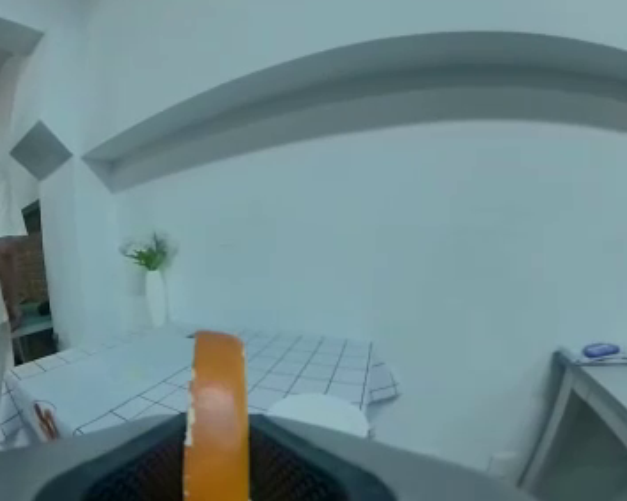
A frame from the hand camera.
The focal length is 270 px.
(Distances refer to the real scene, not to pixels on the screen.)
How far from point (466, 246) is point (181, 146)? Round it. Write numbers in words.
Eighty-three centimetres
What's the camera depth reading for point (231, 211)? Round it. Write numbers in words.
Seventy-four centimetres
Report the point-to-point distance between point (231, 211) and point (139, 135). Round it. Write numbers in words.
Forty-one centimetres
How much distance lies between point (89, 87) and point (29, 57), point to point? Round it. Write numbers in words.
Forty-five centimetres
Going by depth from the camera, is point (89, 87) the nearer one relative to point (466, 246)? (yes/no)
No
